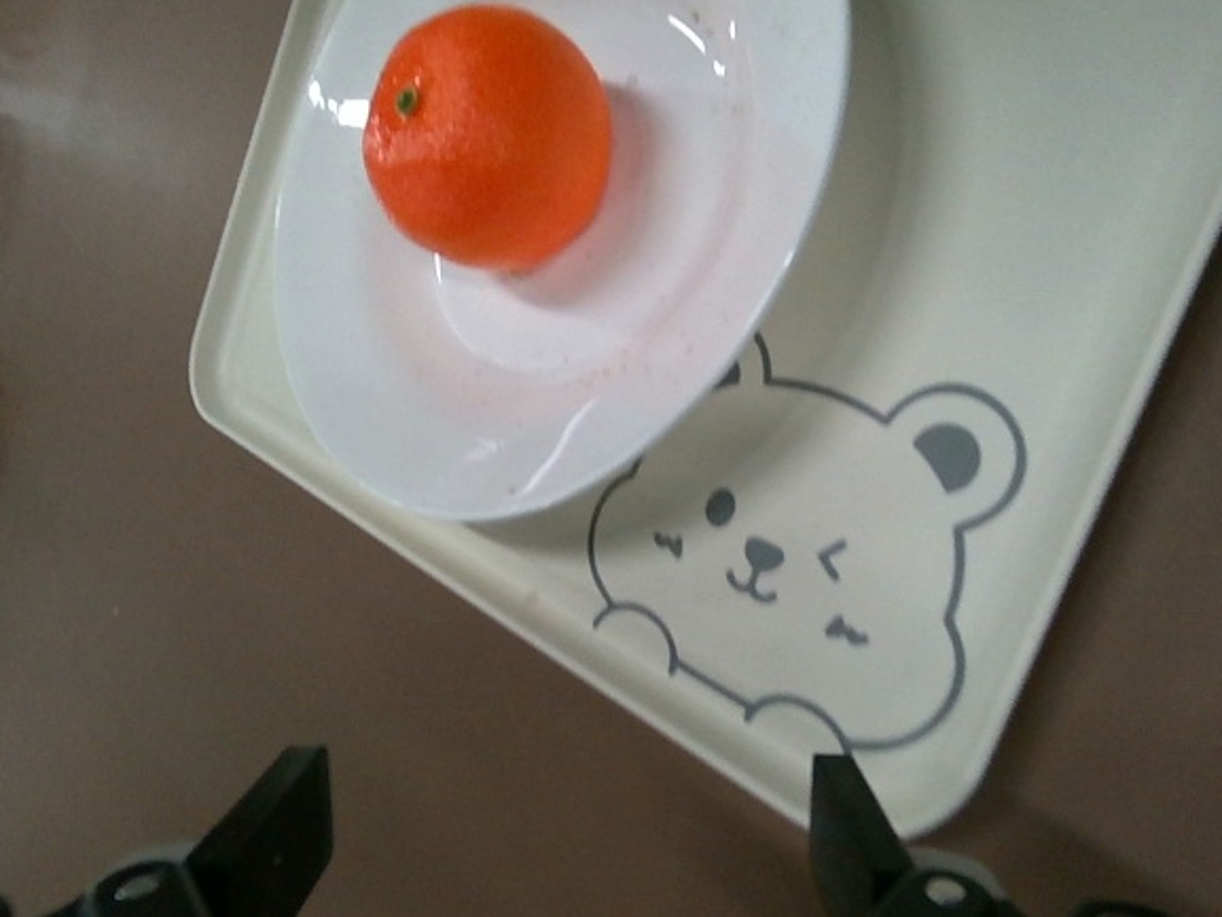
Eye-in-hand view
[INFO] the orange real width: 7.0 centimeters
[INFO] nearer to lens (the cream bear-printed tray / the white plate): The cream bear-printed tray
